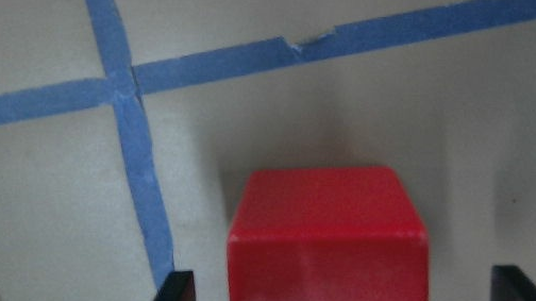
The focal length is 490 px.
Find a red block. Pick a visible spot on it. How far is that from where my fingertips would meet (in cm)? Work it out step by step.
Where the fingertips would meet: pixel (339, 279), depth ≈ 16.0 cm
Red block: pixel (328, 244), depth ≈ 11.9 cm
Forward = object depth - fingertip depth = 11.9 - 16.0 = -4.1 cm
Right of the fingertips ≈ -0.6 cm
Down from the fingertips ≈ -2.3 cm
Distance = √(forward² + right² + down²) = √((-4.1)² + (-0.6)² + (-2.3)²) = 4.7 cm
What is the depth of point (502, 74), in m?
0.160
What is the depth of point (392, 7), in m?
0.157
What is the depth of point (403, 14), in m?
0.157
